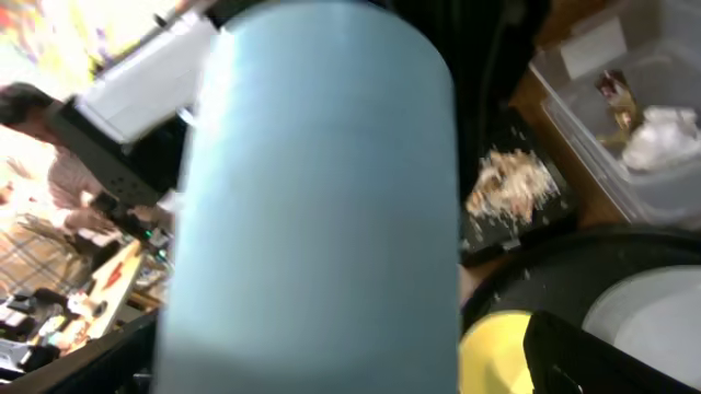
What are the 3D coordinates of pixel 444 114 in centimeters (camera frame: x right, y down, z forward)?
(2.4, -2.0, 8.7)

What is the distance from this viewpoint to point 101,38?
233.2 cm

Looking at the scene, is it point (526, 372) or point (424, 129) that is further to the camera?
point (526, 372)

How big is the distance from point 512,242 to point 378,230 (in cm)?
46.7

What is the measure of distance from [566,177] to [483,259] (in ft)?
0.567

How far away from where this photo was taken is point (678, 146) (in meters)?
0.407

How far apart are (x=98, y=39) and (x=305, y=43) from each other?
297.8 centimetres

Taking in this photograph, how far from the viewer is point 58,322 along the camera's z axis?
1.310 m

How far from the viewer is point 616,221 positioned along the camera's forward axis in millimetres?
431

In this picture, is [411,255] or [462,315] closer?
[411,255]

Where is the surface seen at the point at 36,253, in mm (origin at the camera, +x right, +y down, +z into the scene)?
(-1419, 263, 1607)

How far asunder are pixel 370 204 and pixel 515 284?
0.467 metres

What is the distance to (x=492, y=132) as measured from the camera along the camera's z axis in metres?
0.654

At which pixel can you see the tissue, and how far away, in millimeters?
(663, 138), 415 millimeters

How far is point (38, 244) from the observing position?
64.15 inches

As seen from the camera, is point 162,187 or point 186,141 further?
point 186,141

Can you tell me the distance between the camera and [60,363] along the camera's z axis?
0.064m

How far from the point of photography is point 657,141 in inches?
16.48
